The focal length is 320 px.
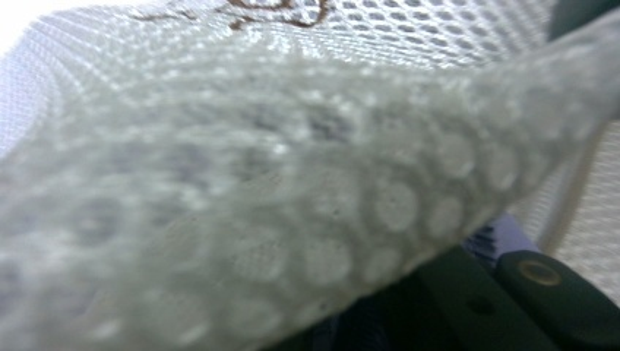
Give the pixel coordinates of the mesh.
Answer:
(293, 182)

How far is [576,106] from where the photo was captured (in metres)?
0.101
